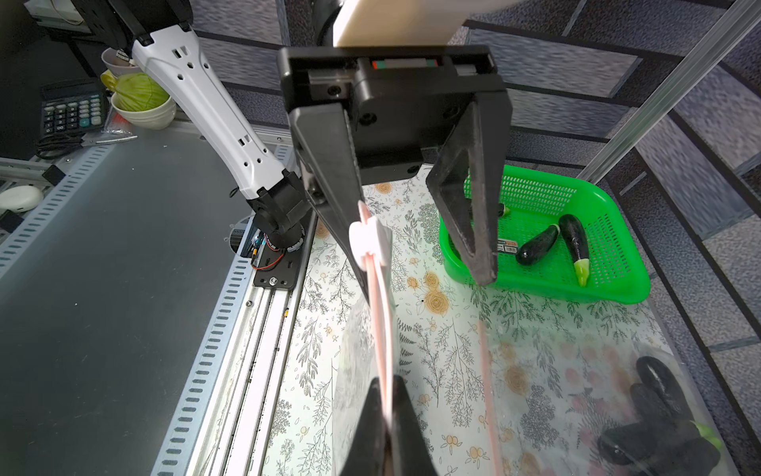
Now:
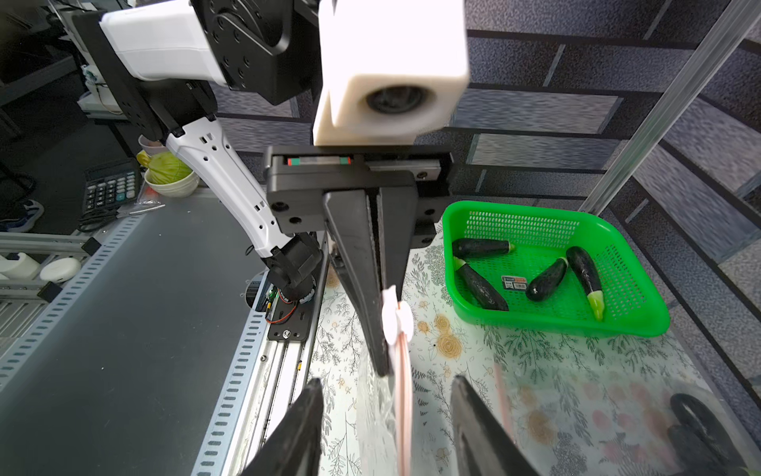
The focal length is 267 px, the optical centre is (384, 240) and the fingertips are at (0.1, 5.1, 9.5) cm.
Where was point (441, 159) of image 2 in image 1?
[477, 63]
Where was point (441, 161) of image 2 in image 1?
[478, 66]
